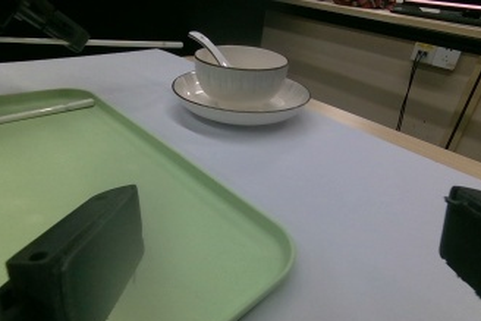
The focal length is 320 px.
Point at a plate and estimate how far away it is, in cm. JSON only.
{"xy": [207, 107], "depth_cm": 35.4}
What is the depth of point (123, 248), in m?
0.079
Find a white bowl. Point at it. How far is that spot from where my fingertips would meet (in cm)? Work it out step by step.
Where the fingertips would meet: at (287, 194), depth: about 11.2 cm
White bowl: at (242, 84), depth: about 35.6 cm
Ahead = object depth - fingertip depth = 35.6 - 11.2 = 24.4 cm
Right of the fingertips: about -3.0 cm
Down from the fingertips: about -10.8 cm
Total distance = sqrt(ahead^2 + right^2 + down^2) = sqrt(24.4^2 + (-3.0)^2 + (-10.8)^2) = 26.9 cm
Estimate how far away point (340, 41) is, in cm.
150.3
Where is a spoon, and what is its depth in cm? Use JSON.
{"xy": [197, 35], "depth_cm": 41.2}
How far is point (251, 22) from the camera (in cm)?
119.8
